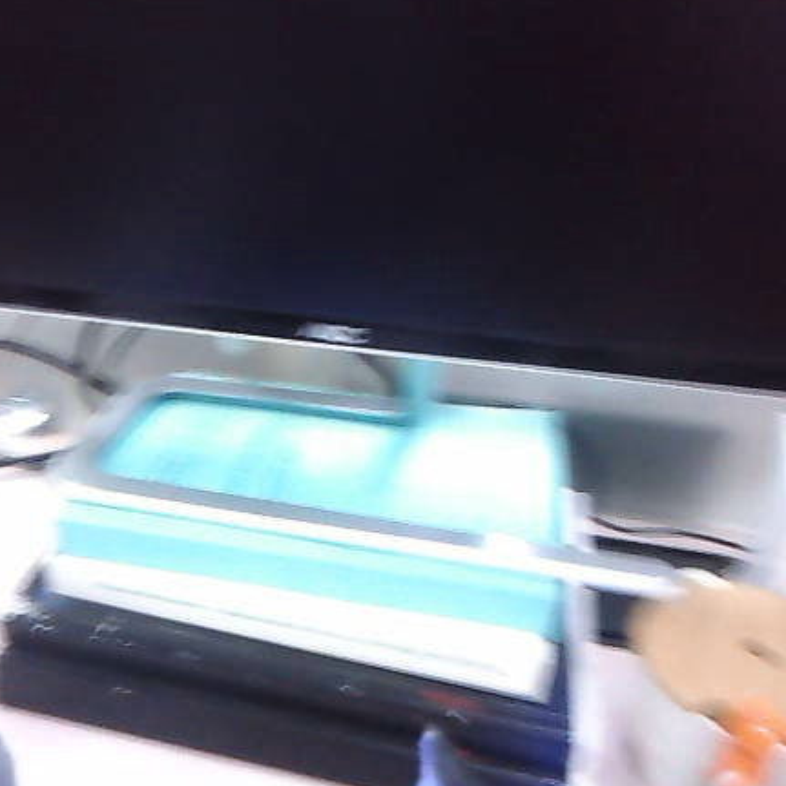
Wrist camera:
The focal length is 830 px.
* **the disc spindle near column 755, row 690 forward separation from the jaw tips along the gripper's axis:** 183 mm.
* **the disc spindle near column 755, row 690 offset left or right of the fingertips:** Right 196 mm.
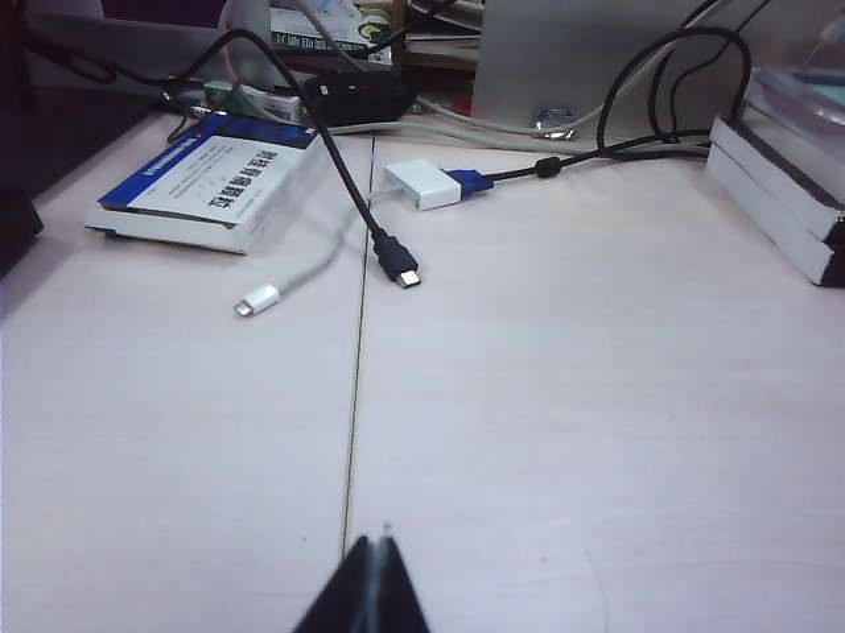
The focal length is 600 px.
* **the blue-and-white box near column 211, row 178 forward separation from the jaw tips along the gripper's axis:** 357 mm.
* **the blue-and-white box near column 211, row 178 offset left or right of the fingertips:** Left 152 mm.
